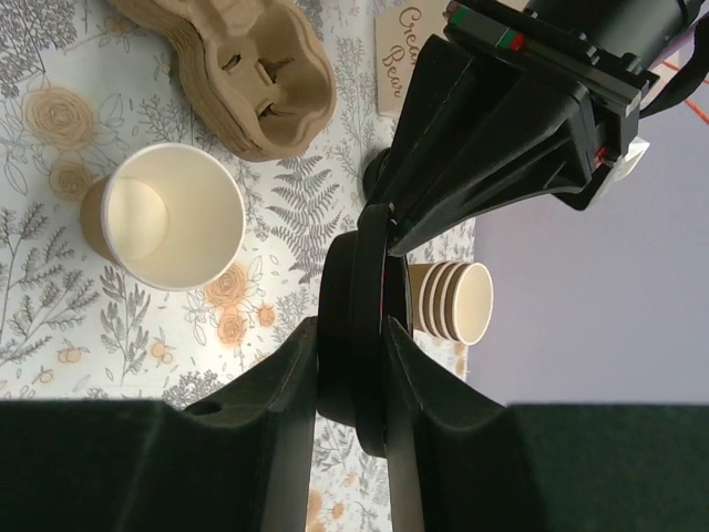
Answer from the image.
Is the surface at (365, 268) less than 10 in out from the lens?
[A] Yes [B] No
A

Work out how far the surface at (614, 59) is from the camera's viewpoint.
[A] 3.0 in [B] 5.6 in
B

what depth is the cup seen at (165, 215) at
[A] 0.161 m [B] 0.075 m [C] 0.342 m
C

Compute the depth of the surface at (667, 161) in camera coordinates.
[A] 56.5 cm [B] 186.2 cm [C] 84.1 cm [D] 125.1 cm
A

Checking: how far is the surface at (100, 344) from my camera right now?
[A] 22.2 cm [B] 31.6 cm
B

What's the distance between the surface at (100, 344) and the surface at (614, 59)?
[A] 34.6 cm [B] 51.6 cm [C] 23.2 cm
A

